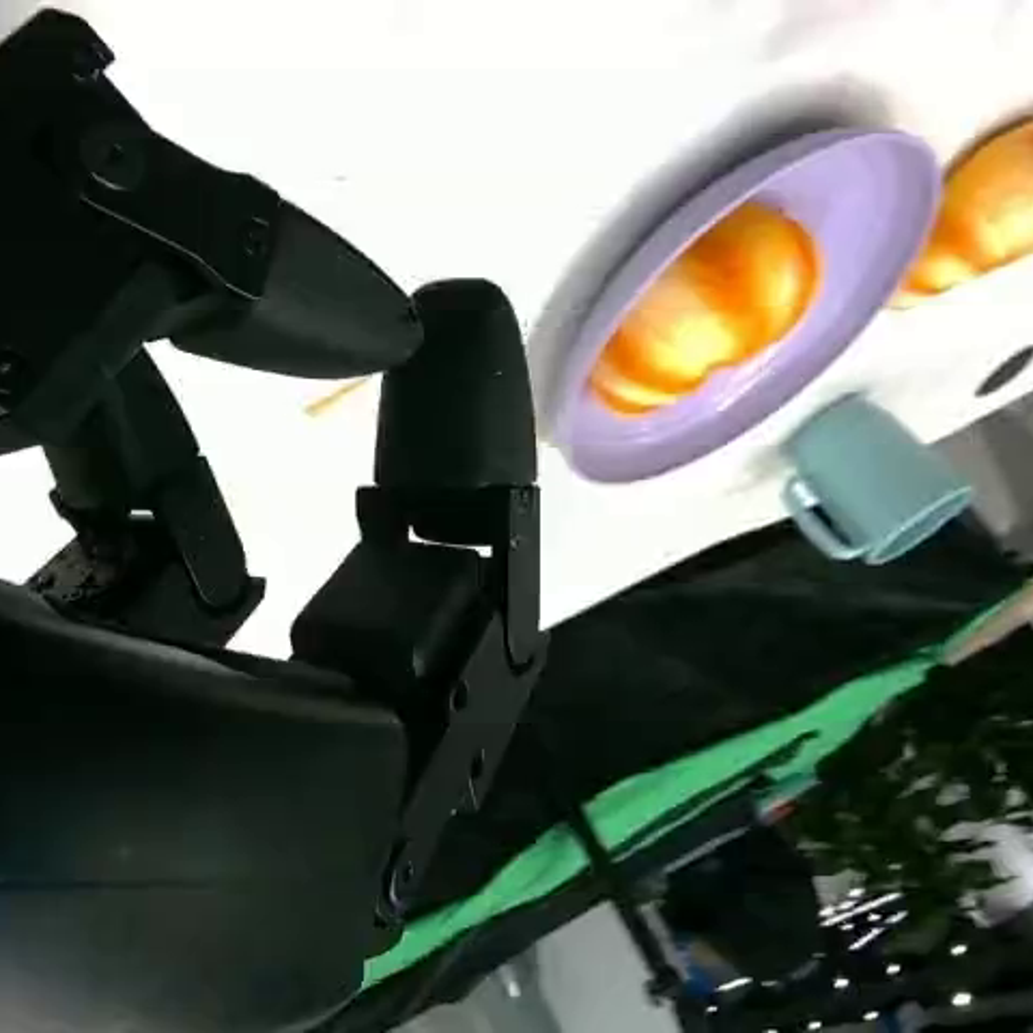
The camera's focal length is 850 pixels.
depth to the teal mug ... 21.2 inches.
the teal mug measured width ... 4.5 inches.
